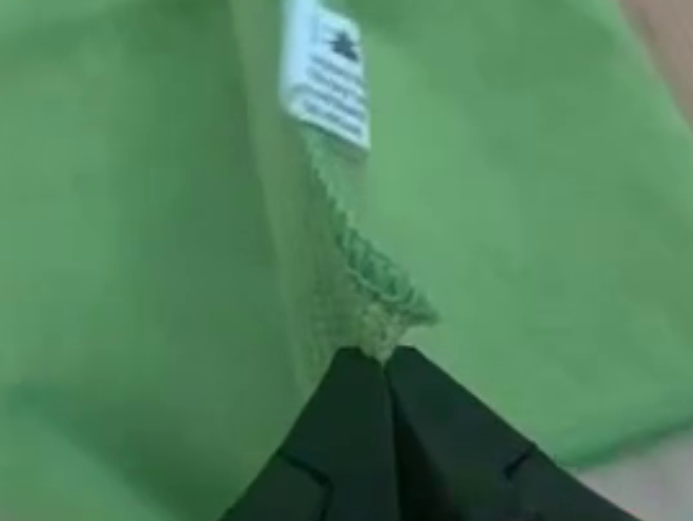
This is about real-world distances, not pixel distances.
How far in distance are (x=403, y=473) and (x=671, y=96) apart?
182 mm

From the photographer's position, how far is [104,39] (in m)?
0.217

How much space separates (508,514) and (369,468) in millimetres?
13

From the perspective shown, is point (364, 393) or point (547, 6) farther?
point (547, 6)

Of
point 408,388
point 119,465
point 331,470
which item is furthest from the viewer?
point 119,465

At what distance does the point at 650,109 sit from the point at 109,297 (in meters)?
0.151

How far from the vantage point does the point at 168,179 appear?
0.671ft

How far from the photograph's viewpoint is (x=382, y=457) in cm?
7.4

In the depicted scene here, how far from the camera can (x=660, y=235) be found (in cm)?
21.6

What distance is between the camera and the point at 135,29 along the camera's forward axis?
0.219 metres

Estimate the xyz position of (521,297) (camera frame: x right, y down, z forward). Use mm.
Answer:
(42, 9, 205)

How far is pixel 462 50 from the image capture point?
228 mm

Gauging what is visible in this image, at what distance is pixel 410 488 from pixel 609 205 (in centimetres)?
15.2

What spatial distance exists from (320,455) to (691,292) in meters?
0.162

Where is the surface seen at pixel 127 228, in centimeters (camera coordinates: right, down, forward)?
(-5.3, -0.8, 19.8)

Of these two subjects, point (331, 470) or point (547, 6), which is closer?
point (331, 470)

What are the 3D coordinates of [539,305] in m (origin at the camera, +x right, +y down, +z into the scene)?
(0.046, 0.011, 0.204)

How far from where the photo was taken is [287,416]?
0.187 metres

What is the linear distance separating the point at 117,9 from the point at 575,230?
5.29 inches

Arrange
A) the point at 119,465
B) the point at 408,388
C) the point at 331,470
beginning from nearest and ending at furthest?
the point at 331,470 → the point at 408,388 → the point at 119,465

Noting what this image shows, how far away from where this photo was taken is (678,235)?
216 mm

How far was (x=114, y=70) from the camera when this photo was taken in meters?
0.214

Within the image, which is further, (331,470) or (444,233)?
(444,233)
